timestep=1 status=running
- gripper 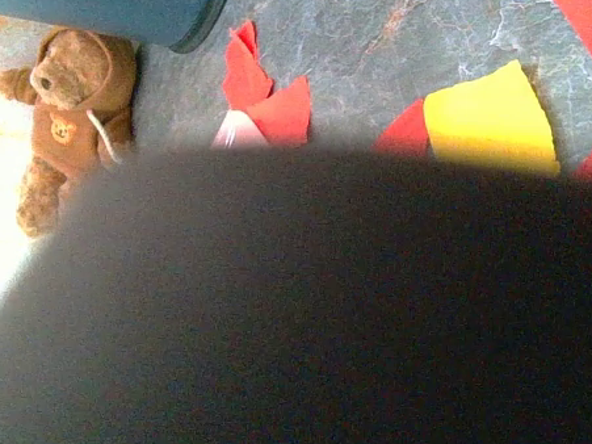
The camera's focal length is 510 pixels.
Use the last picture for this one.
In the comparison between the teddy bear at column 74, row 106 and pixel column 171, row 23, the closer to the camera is pixel column 171, row 23.
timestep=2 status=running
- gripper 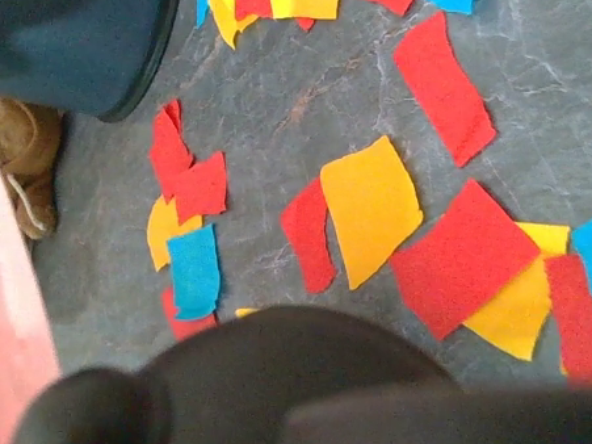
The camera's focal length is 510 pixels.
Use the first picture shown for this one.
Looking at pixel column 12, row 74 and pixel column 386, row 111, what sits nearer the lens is pixel column 386, row 111.
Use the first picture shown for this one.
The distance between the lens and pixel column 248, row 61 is 36 cm.
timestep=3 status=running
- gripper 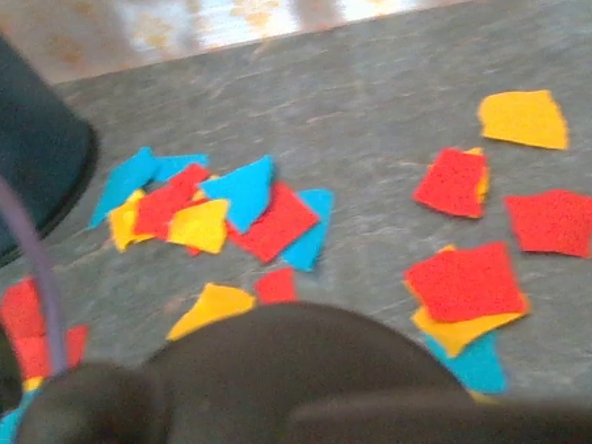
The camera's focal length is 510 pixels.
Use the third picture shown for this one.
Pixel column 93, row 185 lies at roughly 54 cm from the camera.
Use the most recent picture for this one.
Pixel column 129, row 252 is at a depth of 46 cm.
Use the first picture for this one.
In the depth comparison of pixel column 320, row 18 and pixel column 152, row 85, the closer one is pixel column 320, row 18.
